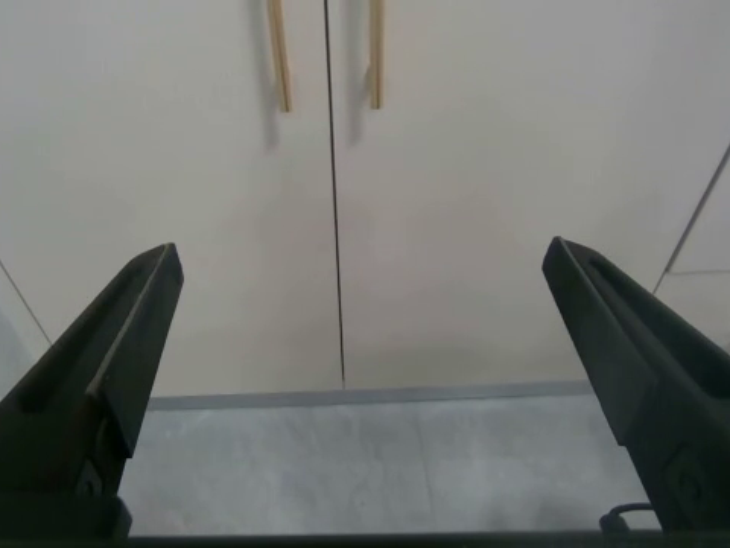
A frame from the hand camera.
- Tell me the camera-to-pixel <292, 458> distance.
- about 76.4 centimeters
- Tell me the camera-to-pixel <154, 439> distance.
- about 79.0 centimeters
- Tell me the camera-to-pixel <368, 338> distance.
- about 67.2 centimeters
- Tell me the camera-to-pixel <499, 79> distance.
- about 45.4 centimeters
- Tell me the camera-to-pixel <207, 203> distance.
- about 51.2 centimeters
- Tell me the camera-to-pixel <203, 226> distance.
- about 53.0 centimeters
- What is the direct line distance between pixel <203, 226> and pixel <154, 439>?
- about 45.0 centimeters
